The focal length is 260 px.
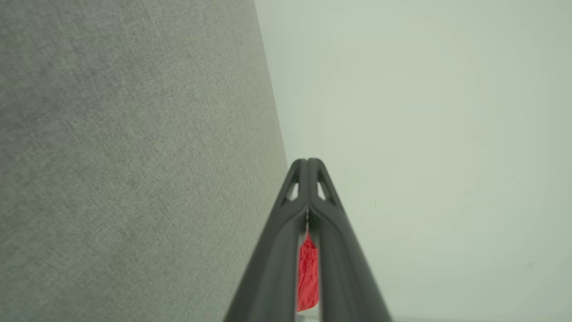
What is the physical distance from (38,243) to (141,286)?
0.075 metres

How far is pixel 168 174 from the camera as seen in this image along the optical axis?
0.193m

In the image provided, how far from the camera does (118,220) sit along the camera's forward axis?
158 millimetres

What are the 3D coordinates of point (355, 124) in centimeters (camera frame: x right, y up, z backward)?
(16.2, 8.7, -59.7)

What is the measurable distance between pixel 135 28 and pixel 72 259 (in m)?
0.135

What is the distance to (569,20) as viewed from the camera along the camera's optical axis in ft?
1.313

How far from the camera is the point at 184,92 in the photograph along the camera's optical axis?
0.206 m

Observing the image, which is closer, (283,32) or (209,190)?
(209,190)

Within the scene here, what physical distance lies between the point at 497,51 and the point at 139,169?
60.6cm

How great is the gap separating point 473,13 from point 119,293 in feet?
2.024

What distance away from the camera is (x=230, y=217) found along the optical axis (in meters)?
0.282

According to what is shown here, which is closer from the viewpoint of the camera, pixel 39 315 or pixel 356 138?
pixel 39 315

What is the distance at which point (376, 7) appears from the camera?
0.463 metres

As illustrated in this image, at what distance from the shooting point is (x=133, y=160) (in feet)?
0.541

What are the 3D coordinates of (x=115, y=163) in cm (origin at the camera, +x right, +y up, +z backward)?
(-9.8, -0.1, -15.3)

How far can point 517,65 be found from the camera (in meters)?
0.461

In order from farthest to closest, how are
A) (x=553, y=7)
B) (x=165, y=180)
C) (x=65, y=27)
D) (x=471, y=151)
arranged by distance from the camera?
(x=471, y=151) → (x=553, y=7) → (x=165, y=180) → (x=65, y=27)

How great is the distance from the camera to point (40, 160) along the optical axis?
0.388 feet

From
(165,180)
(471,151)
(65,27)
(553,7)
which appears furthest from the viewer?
(471,151)

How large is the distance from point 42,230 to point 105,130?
0.056 m

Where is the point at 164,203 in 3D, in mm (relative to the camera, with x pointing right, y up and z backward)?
(-86, -30, -192)

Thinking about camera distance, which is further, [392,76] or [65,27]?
[392,76]

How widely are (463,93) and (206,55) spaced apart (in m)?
0.519
